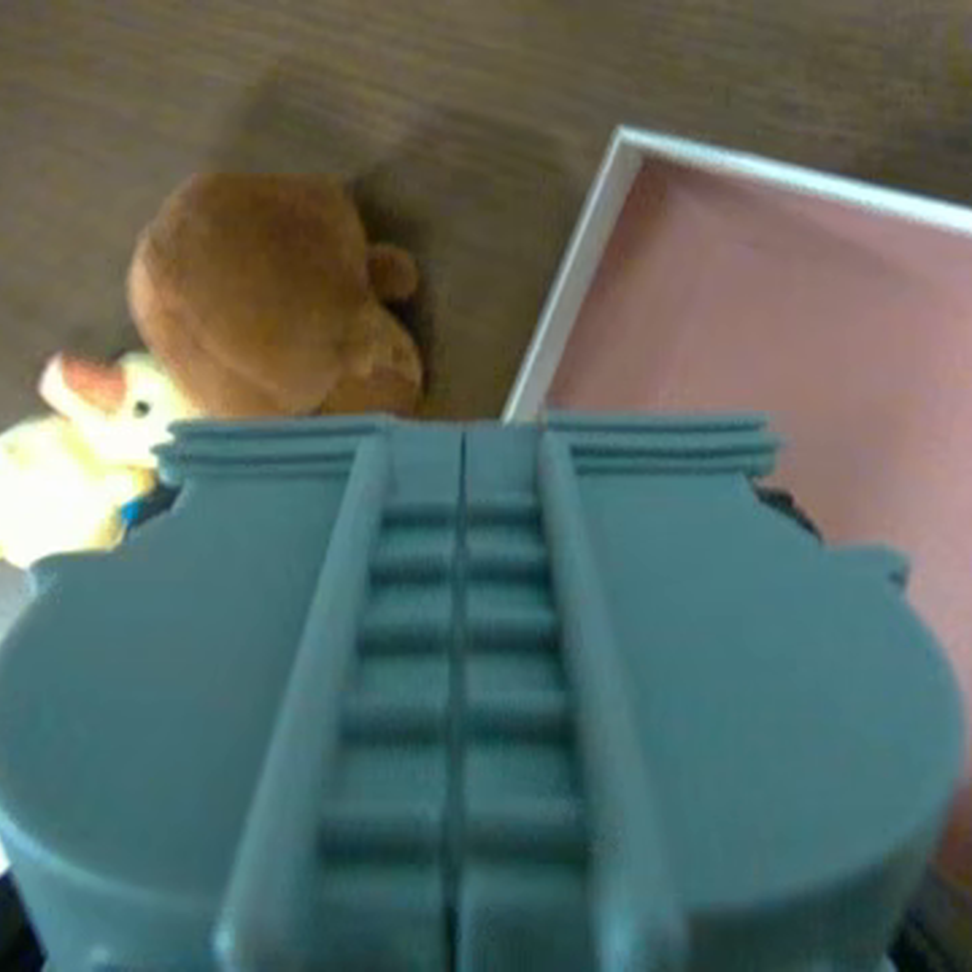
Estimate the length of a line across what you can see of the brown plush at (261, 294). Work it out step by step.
Real span ≈ 10.5 cm
Opposite edges: (131, 299), (414, 289)
Span in pixels = √((414 − 131)² + (299 − 289)²) = 283 px
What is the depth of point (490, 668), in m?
0.065
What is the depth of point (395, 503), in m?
0.080
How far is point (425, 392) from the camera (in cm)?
33.8
